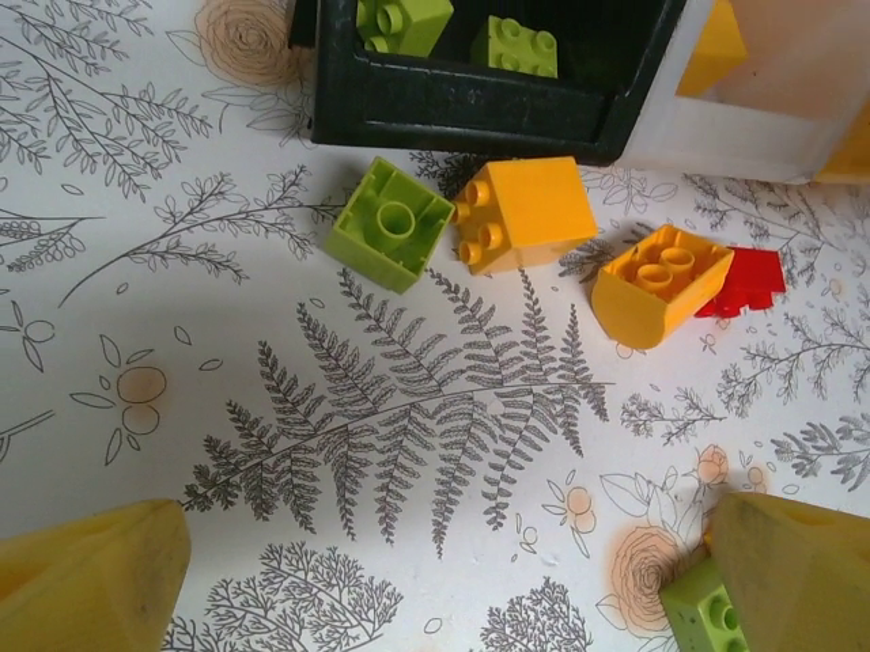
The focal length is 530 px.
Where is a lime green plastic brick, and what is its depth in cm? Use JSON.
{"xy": [385, 237], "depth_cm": 17.2}
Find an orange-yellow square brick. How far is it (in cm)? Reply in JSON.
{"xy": [524, 213], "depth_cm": 18.2}
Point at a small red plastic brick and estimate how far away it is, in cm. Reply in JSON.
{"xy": [753, 279], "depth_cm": 22.1}
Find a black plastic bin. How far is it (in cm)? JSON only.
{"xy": [445, 102], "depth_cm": 17.2}
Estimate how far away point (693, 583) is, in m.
0.207
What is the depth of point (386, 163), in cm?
17.5
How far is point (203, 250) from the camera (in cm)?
17.0
